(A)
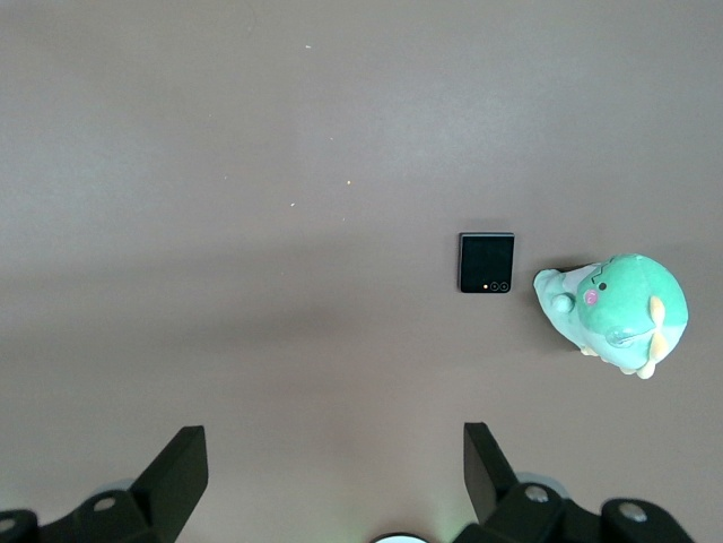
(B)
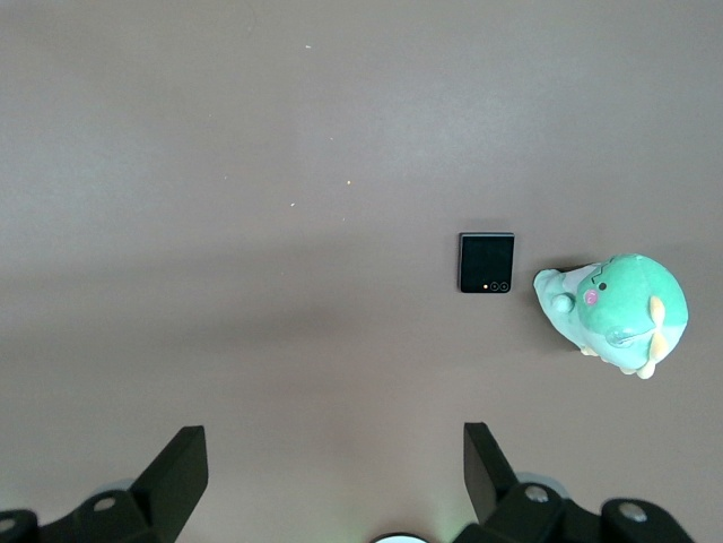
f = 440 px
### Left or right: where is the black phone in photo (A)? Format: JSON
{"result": "right"}

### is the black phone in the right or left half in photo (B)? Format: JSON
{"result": "right"}

